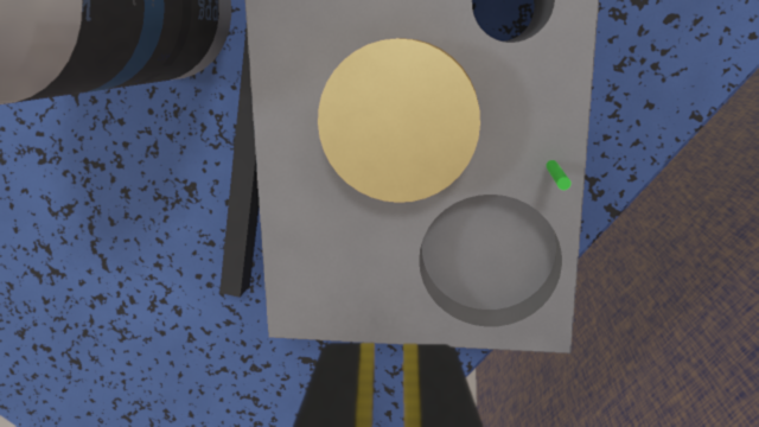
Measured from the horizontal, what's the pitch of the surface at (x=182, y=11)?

90 degrees.

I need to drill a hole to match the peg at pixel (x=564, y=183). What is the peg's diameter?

4 millimeters.

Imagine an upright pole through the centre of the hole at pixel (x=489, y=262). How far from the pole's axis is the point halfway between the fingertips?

38 millimeters.

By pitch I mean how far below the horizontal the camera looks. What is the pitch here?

72 degrees.

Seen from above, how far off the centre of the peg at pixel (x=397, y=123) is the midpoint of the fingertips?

25 millimeters.

